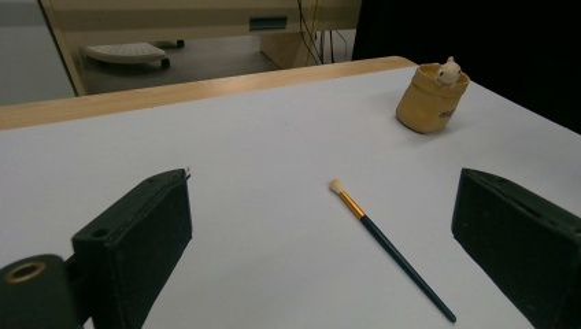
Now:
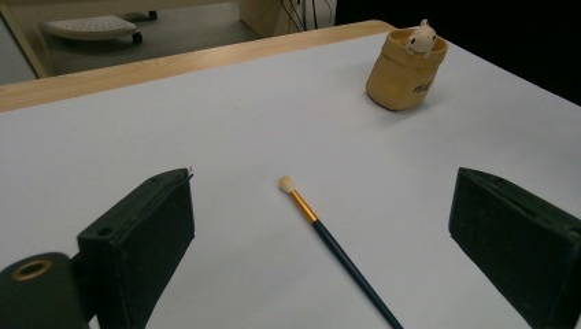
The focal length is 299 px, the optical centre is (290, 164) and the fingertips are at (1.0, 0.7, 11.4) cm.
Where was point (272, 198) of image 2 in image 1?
[323, 197]
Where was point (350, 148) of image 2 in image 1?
[385, 161]
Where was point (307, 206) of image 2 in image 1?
[356, 204]
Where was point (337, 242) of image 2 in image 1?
[384, 235]
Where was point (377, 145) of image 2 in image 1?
[409, 160]
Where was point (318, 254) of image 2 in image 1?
[367, 243]
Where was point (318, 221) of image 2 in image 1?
[366, 216]
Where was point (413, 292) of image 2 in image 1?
[450, 280]
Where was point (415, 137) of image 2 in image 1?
[442, 155]
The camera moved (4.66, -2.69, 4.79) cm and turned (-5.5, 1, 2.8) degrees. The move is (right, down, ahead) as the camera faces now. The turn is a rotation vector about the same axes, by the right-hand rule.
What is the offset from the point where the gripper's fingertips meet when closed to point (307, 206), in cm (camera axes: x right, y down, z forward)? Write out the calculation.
In image 1: (356, 204)
Lens distortion: small
With the camera's turn undone = (356, 204) rotated by (5.5, -1, -2.8) degrees = (351, 172)
Disparity in x = 351 - 307 = 44 px
Pixels from centre = 351 - 290 = 61 px
Depth = (focal length * move right - pixels from centre * move ahead) / disparity = (299 * 4.66 - 61 * 4.79) / 44 = (1393.34 - 292.19) / 44 = 1101.15 / 44 = 25.0 cm
Right of the camera = (x - centre x) * depth / focal length = (307 - 290) * 25.0 / 299 = 1.4 cm
Down from the camera = (y - centre y) * depth / focal length = (206 - 164) * 25.0 / 299 = 3.5 cm
From the fingertips = (right, down, depth) - fingertips = (1.4, 3.5, 25.0) - (1.0, 0.7, 11.4) = (0.4, 2.8, 13.6) cm
Between the fingers? no
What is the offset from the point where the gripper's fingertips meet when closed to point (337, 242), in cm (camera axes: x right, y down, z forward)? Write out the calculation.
In image 1: (384, 235)
Lens distortion: small
With the camera's turn undone = (384, 235) rotated by (5.5, -1, -2.8) degrees = (379, 201)
Disparity in x = 379 - 337 = 42 px
Pixels from centre = 379 - 290 = 89 px
Depth = (focal length * move right - pixels from centre * move ahead) / disparity = (299 * 4.66 - 89 * 4.79) / 42 = (1393.34 - 426.31) / 42 = 967.03 / 42 = 23.0 cm
Right of the camera = (x - centre x) * depth / focal length = (337 - 290) * 23.0 / 299 = 3.6 cm
Down from the camera = (y - centre y) * depth / focal length = (242 - 164) * 23.0 / 299 = 6.0 cm
From the fingertips = (right, down, depth) - fingertips = (3.6, 6.0, 23.0) - (1.0, 0.7, 11.4) = (2.6, 5.3, 11.6) cm
Between the fingers? no
